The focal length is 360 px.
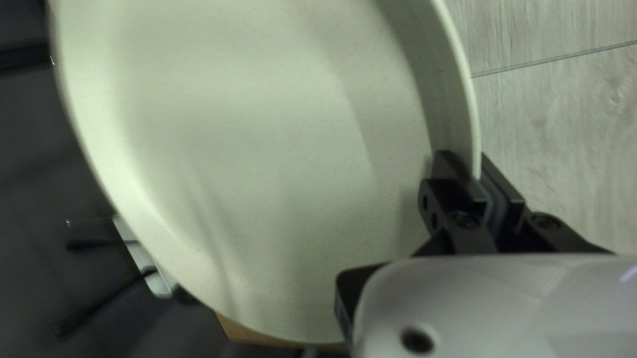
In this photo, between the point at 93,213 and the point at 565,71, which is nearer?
the point at 565,71

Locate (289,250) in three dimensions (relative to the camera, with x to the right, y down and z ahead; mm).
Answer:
(-16, 43, 218)

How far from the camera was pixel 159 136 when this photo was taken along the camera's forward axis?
21.5 centimetres

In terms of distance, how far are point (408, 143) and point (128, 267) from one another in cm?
63.4

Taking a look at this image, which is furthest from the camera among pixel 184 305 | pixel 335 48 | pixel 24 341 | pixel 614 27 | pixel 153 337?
pixel 184 305

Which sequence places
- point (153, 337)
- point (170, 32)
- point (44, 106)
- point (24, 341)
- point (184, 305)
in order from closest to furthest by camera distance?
point (170, 32), point (24, 341), point (44, 106), point (153, 337), point (184, 305)

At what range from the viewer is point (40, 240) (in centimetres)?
53.8

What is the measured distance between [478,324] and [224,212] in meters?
0.181

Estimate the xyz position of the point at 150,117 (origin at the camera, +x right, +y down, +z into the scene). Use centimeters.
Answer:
(-9.8, -3.6, 21.1)

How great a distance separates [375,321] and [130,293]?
2.242 feet

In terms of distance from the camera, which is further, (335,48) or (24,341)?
(24,341)

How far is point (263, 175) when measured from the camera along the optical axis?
20.4cm

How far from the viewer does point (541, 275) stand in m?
0.076

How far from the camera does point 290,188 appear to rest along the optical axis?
20.1cm

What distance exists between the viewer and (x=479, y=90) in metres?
0.393

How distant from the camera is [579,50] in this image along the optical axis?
13.71 inches

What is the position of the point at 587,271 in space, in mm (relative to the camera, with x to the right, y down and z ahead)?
(59, 20, 77)

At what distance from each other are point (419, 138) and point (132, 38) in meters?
0.158

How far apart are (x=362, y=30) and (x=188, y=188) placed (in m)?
0.141

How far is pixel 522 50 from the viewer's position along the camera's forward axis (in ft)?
1.195

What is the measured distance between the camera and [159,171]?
227 millimetres

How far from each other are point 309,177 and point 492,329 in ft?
0.446

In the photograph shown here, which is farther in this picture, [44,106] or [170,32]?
[44,106]
